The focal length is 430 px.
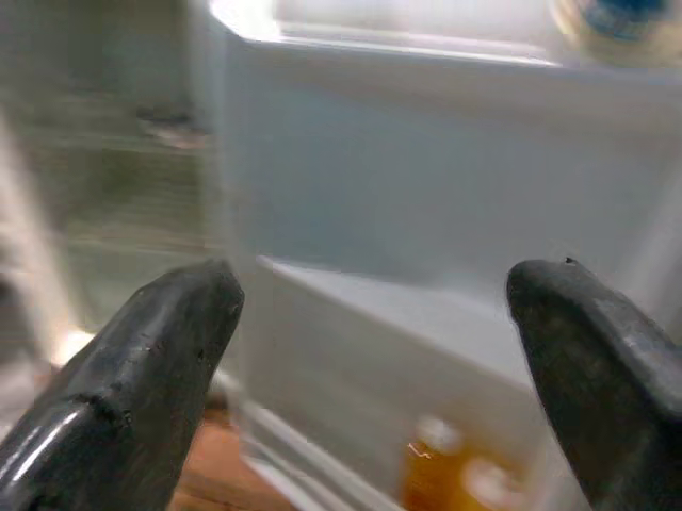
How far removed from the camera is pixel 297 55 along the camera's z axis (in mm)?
374

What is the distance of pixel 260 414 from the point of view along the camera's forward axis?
61.5cm

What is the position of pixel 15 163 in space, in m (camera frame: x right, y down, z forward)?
(-0.512, -0.140, 0.676)

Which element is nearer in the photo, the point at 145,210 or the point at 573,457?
the point at 573,457

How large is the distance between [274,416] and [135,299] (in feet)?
1.887

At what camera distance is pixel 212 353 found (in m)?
0.085

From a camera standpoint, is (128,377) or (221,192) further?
(221,192)

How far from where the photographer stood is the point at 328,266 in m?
0.472

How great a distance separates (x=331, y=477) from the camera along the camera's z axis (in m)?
0.568

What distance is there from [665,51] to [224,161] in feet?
1.201

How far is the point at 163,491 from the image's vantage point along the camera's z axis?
0.067m

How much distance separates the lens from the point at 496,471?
41.4 centimetres

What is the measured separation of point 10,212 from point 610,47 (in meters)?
0.806

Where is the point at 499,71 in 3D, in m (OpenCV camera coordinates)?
(0.107, -0.120, 0.283)

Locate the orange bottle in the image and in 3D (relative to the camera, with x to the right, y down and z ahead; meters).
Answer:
[448, 467], at (0.116, 0.228, 0.448)

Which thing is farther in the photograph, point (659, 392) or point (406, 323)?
point (406, 323)

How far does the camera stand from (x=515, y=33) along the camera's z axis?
264 mm

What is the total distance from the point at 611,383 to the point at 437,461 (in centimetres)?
44.1
